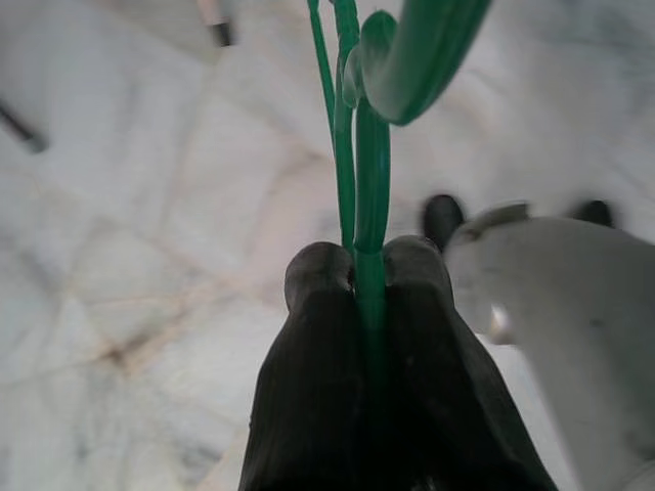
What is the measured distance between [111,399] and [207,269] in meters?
0.29

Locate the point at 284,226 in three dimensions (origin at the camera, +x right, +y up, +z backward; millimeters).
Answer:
(-61, 32, -599)

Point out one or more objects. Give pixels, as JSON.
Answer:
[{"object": "green hanger", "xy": [360, 153]}]

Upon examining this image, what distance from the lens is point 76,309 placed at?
66.6 centimetres

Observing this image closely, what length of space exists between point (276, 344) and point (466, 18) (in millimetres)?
61

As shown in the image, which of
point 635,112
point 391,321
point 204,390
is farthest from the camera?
point 204,390

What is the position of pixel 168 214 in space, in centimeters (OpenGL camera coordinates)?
(-23.7, 5.2, -61.9)

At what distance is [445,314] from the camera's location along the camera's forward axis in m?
0.07

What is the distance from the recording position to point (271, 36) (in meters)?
0.56

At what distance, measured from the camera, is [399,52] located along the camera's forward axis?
0.07 meters

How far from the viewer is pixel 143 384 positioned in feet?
2.21

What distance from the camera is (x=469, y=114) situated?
54.7 cm

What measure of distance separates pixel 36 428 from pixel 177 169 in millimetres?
537

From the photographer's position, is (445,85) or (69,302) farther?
(69,302)

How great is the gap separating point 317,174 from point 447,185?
0.18 metres

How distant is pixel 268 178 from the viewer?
59.1cm

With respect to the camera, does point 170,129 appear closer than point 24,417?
Yes

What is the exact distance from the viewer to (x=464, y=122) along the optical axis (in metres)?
0.55
